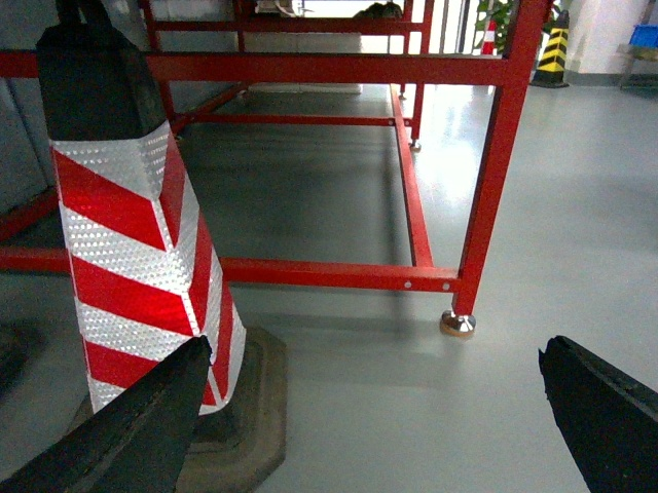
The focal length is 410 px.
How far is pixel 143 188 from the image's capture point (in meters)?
0.48

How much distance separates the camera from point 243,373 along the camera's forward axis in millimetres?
742

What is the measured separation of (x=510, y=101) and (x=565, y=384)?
66.7cm

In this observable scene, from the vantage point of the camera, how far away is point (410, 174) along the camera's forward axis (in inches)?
54.46

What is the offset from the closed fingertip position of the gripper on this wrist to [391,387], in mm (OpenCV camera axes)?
(97, 235, 697)

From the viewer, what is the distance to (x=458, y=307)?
0.91m

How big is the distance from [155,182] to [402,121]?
1690 millimetres

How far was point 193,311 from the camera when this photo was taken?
55.7cm

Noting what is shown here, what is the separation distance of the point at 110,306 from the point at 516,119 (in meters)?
0.67

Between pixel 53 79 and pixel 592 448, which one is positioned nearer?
pixel 592 448

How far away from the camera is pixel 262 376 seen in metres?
0.78

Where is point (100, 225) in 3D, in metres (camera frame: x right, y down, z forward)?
(-0.281, -0.035, 0.487)

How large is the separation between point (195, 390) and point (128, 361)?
54.8 centimetres

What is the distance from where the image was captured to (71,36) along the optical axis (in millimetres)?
426

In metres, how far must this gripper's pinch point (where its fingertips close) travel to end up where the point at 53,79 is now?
0.49

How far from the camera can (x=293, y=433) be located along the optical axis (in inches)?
27.90

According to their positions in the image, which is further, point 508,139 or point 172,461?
point 508,139

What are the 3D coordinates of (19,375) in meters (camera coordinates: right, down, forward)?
(-0.634, 0.241, 0.817)

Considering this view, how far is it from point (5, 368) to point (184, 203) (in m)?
0.56

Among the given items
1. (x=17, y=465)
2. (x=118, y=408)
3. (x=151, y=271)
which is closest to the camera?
(x=118, y=408)

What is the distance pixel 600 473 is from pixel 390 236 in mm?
1244

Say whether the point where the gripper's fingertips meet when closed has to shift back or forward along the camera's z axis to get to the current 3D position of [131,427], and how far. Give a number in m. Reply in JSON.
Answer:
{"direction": "back", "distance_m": 0.028}

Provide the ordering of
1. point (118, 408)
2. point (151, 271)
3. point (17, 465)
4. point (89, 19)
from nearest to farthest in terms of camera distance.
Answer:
point (118, 408) → point (89, 19) → point (151, 271) → point (17, 465)

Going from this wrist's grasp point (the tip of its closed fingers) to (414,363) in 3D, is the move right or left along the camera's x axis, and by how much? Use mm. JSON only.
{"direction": "right", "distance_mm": 154}

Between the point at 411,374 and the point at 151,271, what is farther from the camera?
the point at 411,374

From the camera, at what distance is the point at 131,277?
0.52 meters

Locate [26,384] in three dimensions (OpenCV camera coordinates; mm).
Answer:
(-604, 253, 797)
